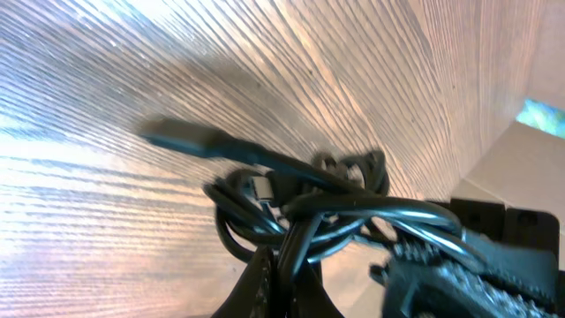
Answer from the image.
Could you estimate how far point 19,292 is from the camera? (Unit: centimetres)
around 21.9 cm
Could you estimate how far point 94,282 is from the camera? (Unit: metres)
around 0.255 m
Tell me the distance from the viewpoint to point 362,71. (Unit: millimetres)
around 309 mm
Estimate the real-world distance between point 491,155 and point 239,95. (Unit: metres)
around 0.860 m
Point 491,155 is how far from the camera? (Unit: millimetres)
around 817 mm
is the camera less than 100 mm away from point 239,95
no
